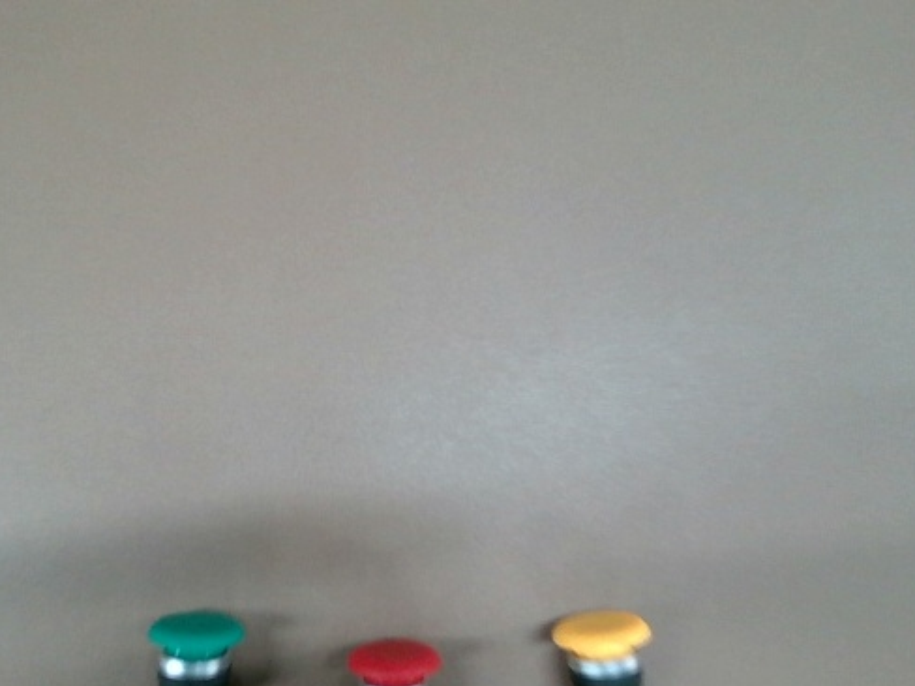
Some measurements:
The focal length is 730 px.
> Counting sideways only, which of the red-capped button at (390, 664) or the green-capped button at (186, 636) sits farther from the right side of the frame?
the green-capped button
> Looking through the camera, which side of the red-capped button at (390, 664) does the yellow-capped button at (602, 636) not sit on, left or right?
left
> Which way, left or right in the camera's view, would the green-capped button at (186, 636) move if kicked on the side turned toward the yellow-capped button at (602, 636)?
left
